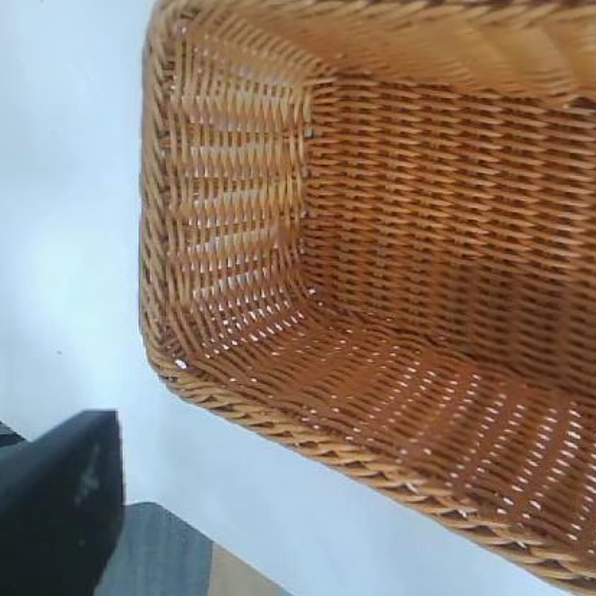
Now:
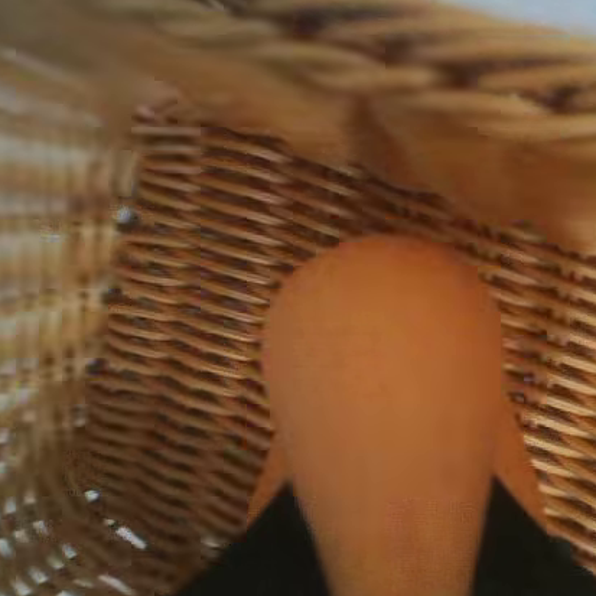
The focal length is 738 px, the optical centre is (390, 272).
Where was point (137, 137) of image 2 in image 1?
[308, 87]
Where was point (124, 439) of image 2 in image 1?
[321, 251]
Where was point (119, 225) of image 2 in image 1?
[305, 138]
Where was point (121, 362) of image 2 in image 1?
[316, 211]
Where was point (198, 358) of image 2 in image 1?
[350, 200]
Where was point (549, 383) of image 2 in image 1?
[515, 175]
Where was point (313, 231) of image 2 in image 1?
[393, 119]
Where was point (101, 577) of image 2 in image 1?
[317, 326]
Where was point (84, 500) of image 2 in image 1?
[308, 293]
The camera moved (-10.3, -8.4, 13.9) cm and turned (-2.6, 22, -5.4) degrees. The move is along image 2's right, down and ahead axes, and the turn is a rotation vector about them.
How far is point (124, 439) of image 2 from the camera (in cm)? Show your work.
Match in image 1: (321, 251)
Lens distortion: small
With the camera's turn undone = (321, 251) rotated by (2.6, -22, 5.4) degrees = (13, 191)
Parallax in y = 191 - 439 = -248 px
Pixels from centre = 191 - 272 = -81 px
Depth = (focal length * move down - pixels from centre * move ahead) / parallax = (738 * (-8.4) - (-81) * 13.9) / (-248) = (-6199.2 - (-1125.9)) / (-248) = -5073.3 / (-248) = 20.5 cm
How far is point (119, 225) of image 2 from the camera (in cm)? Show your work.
Match in image 1: (305, 138)
Lens distortion: small
With the camera's turn undone = (305, 138) rotated by (2.6, -22, 5.4) degrees = (4, 60)
Parallax in y = 60 - 225 = -165 px
Pixels from centre = 60 - 272 = -212 px
Depth = (focal length * move down - pixels from centre * move ahead) / parallax = (738 * (-8.4) - (-212) * 13.9) / (-165) = (-6199.2 - (-2946.8)) / (-165) = -3252.4 / (-165) = 19.7 cm
